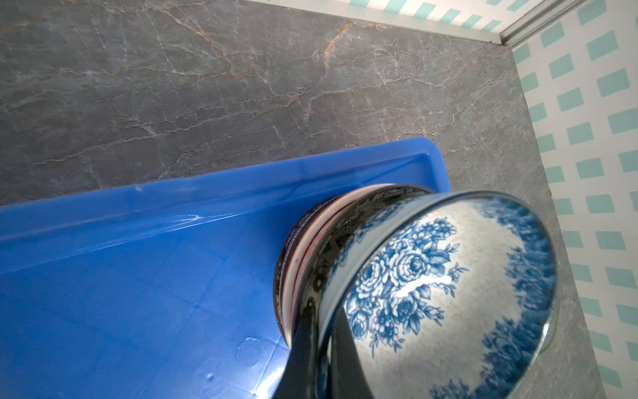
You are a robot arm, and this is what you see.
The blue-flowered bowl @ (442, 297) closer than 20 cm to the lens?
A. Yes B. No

A

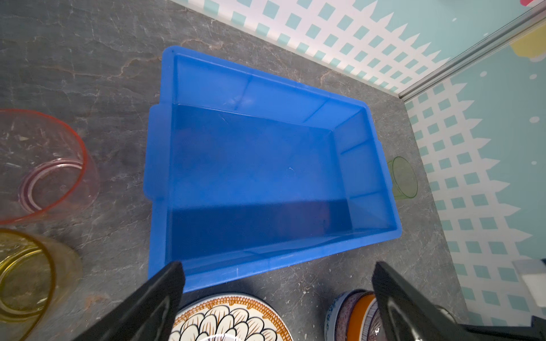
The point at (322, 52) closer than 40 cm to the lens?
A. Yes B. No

B

